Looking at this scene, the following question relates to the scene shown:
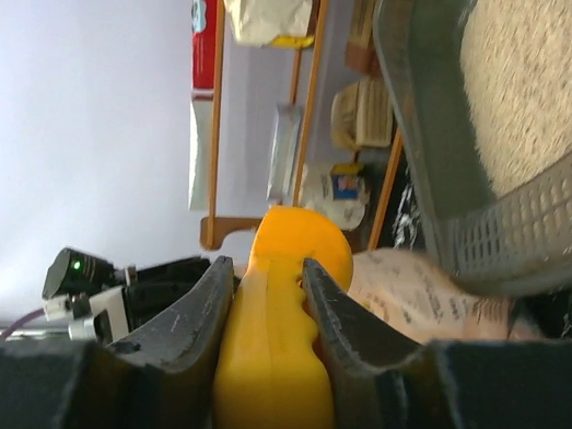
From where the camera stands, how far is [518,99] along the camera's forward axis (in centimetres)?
38.8

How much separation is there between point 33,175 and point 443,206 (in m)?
0.795

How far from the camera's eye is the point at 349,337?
8.0 centimetres

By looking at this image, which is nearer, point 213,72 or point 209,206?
point 213,72

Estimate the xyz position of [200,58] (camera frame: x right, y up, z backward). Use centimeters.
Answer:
(-12.8, 23.4, -63.7)

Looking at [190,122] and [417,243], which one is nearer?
[417,243]

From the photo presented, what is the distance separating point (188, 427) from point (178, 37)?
2.585ft

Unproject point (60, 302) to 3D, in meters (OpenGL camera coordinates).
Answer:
(-0.207, -0.081, -0.386)

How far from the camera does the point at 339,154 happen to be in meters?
0.861

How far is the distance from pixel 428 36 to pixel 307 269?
45.9 centimetres

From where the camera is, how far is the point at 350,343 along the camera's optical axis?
0.251ft

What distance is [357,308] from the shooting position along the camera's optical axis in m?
0.098

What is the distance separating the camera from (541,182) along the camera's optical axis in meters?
0.293

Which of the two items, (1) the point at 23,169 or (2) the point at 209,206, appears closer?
(2) the point at 209,206

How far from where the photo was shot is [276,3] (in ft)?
1.850

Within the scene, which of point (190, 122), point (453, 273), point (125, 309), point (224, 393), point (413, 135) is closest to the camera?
point (224, 393)

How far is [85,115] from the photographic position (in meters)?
0.801

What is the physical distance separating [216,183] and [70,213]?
390 mm

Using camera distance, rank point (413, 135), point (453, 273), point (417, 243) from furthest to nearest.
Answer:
point (417, 243) → point (413, 135) → point (453, 273)

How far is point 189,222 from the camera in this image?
95.4 centimetres

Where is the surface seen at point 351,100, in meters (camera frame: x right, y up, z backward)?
(0.106, 0.186, -0.697)

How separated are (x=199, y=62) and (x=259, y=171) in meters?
0.305

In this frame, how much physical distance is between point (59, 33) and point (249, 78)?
1.106ft
